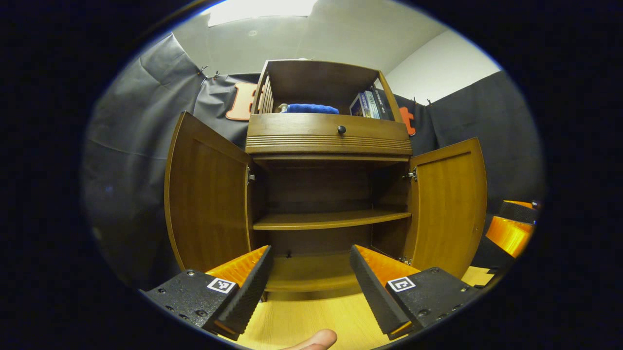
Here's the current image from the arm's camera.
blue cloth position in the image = (311, 108)
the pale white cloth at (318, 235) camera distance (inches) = Can't see any pale white cloth
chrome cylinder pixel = Chrome cylinder not visible
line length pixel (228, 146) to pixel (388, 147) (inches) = 17.4
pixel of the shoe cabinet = (329, 141)
